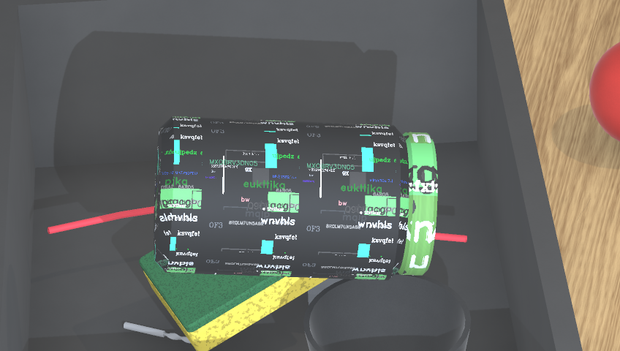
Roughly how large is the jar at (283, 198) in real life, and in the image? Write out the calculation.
Actual size ≈ 14.7 cm
Endpoints: (154, 193), (436, 204)
Size in the image = √((436 - 154)² + (204 - 193)²) = 282 px
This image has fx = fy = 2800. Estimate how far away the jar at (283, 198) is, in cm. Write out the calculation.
Distance from the camera = focal length × actual size / size in the image = 2800 × 14.7 / 282 = 146.0 cm
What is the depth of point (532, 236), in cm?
145.4
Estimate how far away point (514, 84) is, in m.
1.574
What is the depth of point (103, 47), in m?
1.684
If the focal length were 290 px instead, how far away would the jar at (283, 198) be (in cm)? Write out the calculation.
Distance from the camera = focal length × actual size / size in the image = 290 × 14.7 / 282 = 15.1 cm
